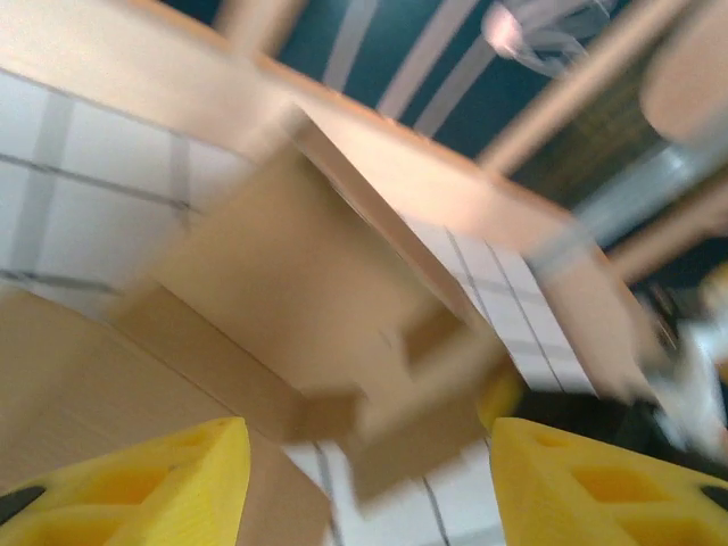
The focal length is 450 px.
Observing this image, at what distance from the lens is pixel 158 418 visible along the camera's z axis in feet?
0.884

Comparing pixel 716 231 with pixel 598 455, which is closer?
pixel 598 455

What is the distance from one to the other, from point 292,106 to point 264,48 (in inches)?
2.56

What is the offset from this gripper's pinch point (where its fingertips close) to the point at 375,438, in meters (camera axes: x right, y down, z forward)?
(0.008, 0.080, 0.222)

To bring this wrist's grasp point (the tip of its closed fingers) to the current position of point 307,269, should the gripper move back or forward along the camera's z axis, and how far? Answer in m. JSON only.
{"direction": "forward", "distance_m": 0.196}

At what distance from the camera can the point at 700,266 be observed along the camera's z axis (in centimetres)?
62.7

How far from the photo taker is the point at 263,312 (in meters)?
0.310

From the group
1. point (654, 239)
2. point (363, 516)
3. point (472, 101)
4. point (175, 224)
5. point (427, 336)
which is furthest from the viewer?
point (654, 239)

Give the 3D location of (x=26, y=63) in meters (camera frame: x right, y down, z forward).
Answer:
(-0.274, -0.174, 0.365)

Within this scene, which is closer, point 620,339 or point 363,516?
point 363,516

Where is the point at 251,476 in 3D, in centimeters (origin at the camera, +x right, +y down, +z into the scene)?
(-7.1, 13.0, 28.9)

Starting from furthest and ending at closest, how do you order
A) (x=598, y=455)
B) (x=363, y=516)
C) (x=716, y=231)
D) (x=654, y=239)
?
(x=654, y=239)
(x=716, y=231)
(x=363, y=516)
(x=598, y=455)

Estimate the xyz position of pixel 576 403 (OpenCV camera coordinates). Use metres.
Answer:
(0.110, 0.066, 0.229)

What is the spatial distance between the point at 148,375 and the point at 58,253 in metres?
0.110

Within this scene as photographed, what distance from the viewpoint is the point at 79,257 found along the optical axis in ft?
1.019

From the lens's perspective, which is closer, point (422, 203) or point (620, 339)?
point (422, 203)

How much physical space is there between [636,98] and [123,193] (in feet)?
1.951

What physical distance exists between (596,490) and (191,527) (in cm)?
6.3

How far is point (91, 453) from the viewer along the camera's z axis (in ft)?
0.785

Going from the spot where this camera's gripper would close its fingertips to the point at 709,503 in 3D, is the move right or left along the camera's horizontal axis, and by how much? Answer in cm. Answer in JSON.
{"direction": "right", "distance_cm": 4.5}

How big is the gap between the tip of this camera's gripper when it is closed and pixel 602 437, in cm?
15.9

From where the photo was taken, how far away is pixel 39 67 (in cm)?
36.9

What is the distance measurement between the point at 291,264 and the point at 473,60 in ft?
1.051

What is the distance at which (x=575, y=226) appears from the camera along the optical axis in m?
0.748

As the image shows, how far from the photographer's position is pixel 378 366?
31.3 cm

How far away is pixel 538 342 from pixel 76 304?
569 mm

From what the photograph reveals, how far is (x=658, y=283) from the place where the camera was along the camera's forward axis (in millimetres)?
663
